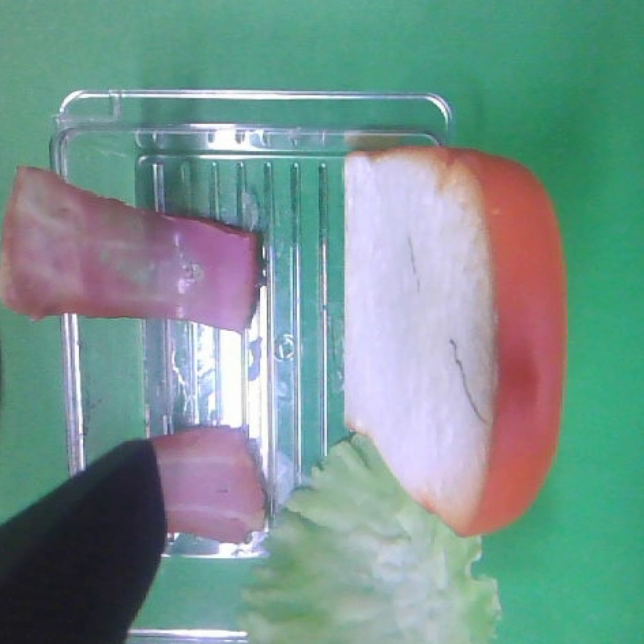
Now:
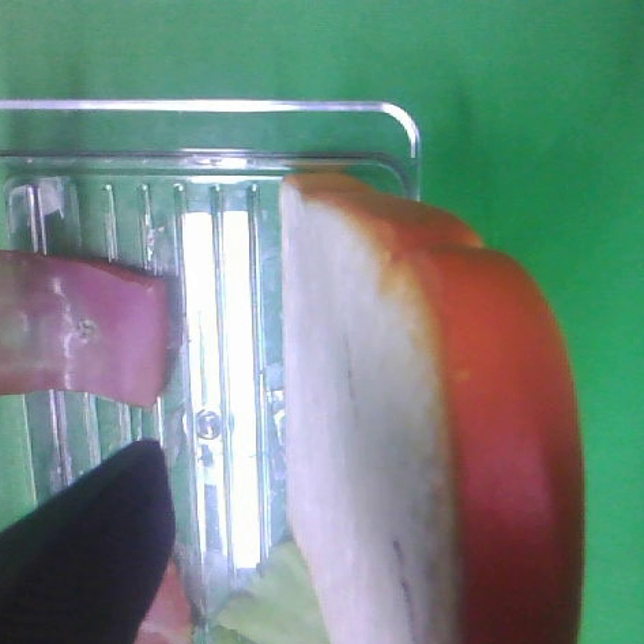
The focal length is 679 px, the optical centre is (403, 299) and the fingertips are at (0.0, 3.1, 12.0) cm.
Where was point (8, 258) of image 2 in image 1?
[140, 213]
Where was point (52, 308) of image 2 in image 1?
[169, 255]
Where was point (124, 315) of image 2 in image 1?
[224, 260]
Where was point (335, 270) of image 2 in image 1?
[401, 195]
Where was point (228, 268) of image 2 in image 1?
[302, 227]
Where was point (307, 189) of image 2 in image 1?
[373, 152]
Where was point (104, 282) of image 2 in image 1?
[210, 234]
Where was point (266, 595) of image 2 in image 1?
[325, 484]
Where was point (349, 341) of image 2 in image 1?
[411, 238]
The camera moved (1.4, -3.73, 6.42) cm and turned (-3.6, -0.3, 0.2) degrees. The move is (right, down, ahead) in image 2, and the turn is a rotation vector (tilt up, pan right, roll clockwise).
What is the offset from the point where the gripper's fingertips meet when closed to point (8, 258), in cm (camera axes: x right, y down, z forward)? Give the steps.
Same point in image 1: (140, 213)
Lens distortion: small
With the camera's turn undone = (140, 213) rotated by (3.6, 0.3, -0.2) degrees = (141, 170)
Shift in x = 141 - 8 = 133 px
Pixels from centre = 141 - 403 = -262 px
Depth = (focal length * move right - pixels from centre * move ahead) / shift = (679 * 1.4 - (-262) * 6.42) / 133 = (950.6 - (-1682.04)) / 133 = 2632.64 / 133 = 19.8 cm
Right of the camera = (x - centre x) * depth / focal length = (8 - 403) * 19.8 / 679 = -11.5 cm
Down from the camera = (y - centre y) * depth / focal length = (258 - 299) * 19.8 / 679 = -1.2 cm
Offset = (right, down, depth) - fingertips = (-11.5, -1.2, 19.8) - (0.0, 3.1, 12.0) = (-11.5, -4.3, 7.8) cm
Is that point where the fingertips would close? no
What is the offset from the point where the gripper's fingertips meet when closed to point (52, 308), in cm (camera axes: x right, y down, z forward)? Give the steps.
Same point in image 1: (169, 255)
Lens distortion: small
With the camera's turn undone = (169, 255) rotated by (3.6, 0.3, -0.2) degrees = (171, 213)
Shift in x = 171 - 52 = 119 px
Pixels from centre = 171 - 403 = -232 px
Depth = (focal length * move right - pixels from centre * move ahead) / shift = (679 * 1.4 - (-232) * 6.42) / 119 = (950.6 - (-1489.44)) / 119 = 2440.04 / 119 = 20.5 cm
Right of the camera = (x - centre x) * depth / focal length = (52 - 403) * 20.5 / 679 = -10.6 cm
Down from the camera = (y - centre y) * depth / focal length = (308 - 299) * 20.5 / 679 = 0.3 cm
Offset = (right, down, depth) - fingertips = (-10.6, 0.3, 20.5) - (0.0, 3.1, 12.0) = (-10.6, -2.8, 8.5) cm
Is that point where the fingertips would close? no
